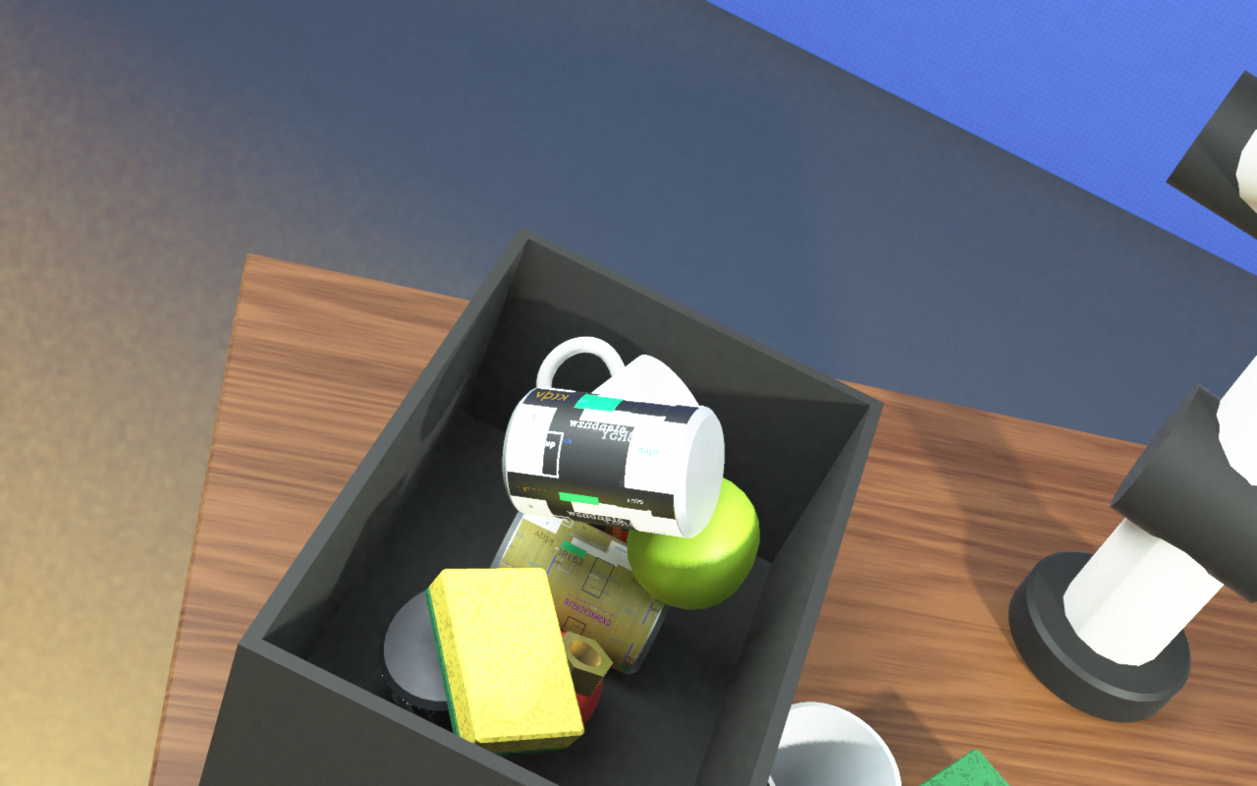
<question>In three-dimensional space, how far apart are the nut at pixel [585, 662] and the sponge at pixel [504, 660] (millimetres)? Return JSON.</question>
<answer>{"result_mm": 82}</answer>
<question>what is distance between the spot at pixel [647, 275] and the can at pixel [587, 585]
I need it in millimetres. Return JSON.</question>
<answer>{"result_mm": 1699}</answer>
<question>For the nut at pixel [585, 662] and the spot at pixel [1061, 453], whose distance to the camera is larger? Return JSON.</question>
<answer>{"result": "spot at pixel [1061, 453]"}</answer>
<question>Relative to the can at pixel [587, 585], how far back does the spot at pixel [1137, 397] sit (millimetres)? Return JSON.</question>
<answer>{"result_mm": 1883}</answer>
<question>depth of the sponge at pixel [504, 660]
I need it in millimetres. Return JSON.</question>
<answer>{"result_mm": 875}</answer>
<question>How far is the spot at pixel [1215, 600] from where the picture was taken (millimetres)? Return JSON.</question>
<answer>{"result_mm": 1283}</answer>
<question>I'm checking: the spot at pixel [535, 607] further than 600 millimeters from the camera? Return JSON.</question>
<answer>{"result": true}</answer>
